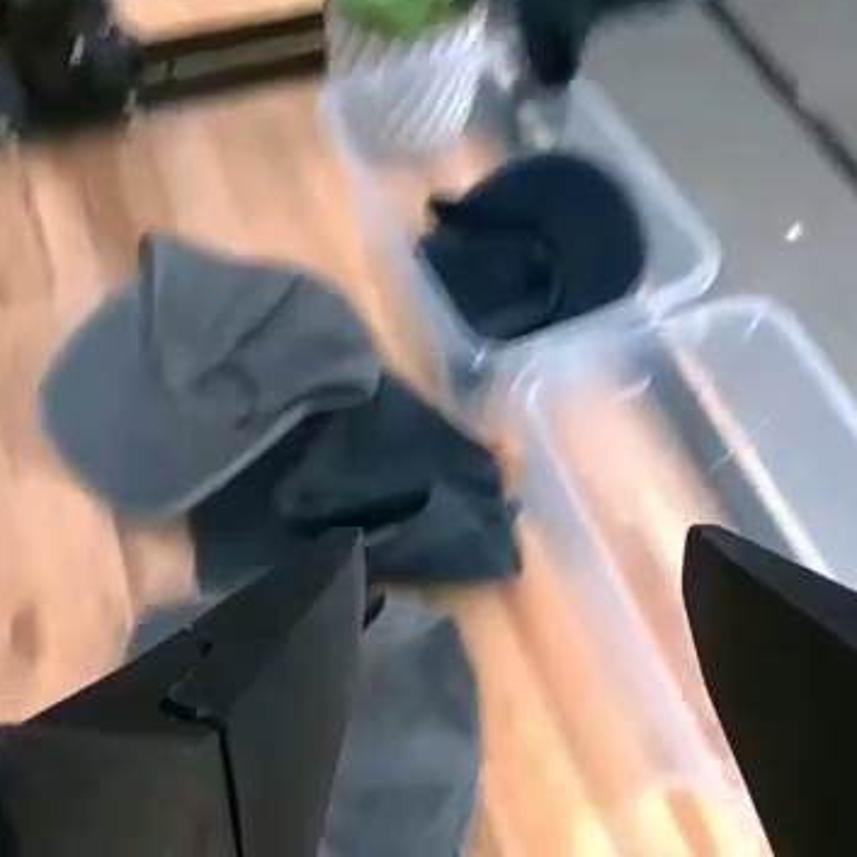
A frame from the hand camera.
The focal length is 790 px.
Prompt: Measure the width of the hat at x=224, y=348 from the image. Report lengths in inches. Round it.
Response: Approximately 9 in.

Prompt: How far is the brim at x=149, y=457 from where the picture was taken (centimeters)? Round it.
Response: Approximately 54 cm.

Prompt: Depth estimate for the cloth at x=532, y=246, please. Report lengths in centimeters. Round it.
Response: Approximately 58 cm.

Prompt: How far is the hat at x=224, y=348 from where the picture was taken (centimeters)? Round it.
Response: Approximately 58 cm.

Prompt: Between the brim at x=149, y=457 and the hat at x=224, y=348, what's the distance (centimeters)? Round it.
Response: Approximately 10 cm.

